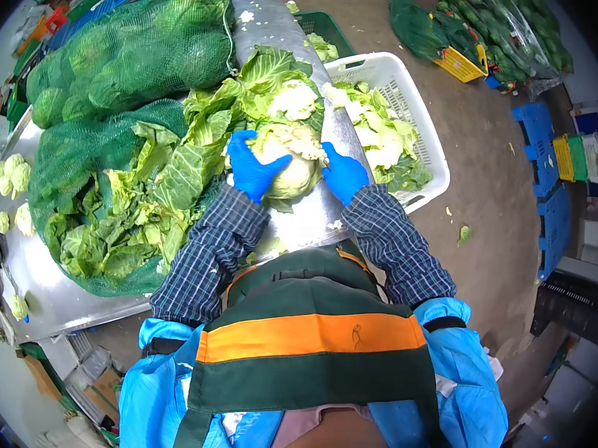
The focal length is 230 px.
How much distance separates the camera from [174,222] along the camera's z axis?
490mm

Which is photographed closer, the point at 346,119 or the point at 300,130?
the point at 300,130

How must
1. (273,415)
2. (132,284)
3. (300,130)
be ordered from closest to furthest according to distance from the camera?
(273,415)
(300,130)
(132,284)

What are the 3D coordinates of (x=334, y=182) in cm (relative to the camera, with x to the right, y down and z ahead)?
(6.4, -7.6, 41.0)

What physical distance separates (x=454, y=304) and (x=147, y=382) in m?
0.369

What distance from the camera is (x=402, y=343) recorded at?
0.591ft

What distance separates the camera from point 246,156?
0.382m

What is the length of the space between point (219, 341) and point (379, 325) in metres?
0.163

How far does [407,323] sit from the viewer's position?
204 millimetres

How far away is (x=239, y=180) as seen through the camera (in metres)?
0.383

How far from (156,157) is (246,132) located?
0.838ft

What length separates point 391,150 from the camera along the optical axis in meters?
0.782

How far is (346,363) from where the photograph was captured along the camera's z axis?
16.1cm

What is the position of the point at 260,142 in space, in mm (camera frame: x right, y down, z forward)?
(-69, -148, 396)

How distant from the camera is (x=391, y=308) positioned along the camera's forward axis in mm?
228

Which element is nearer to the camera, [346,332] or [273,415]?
[273,415]

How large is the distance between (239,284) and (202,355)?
0.870 ft

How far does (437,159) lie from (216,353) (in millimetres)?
951

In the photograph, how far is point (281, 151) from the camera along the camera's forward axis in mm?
405

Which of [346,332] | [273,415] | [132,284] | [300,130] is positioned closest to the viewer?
[273,415]

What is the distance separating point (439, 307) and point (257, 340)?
0.770 feet

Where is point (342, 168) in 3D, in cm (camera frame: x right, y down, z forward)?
(7.7, -9.8, 39.5)

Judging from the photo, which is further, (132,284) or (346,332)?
(132,284)
